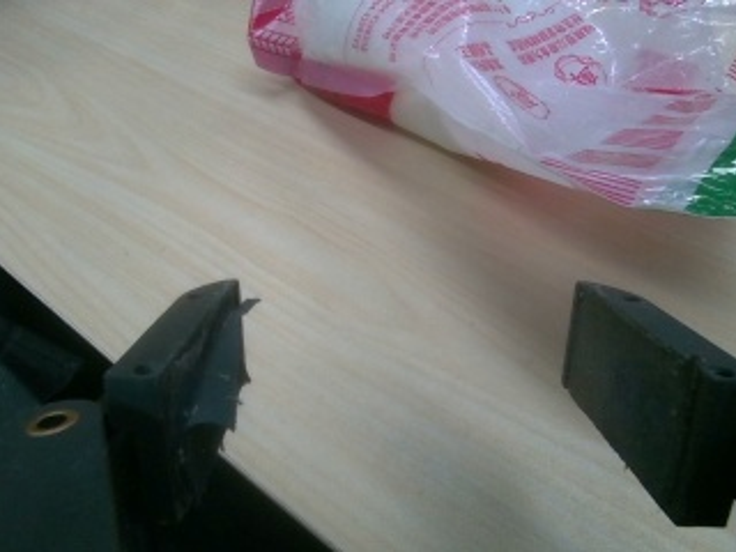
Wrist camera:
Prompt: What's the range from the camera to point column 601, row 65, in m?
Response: 0.169

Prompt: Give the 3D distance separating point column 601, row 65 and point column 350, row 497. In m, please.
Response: 0.158

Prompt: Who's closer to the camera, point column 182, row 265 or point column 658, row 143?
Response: point column 658, row 143

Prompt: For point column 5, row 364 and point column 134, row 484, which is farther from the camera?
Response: point column 5, row 364

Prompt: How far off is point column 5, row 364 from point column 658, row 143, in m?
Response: 0.295

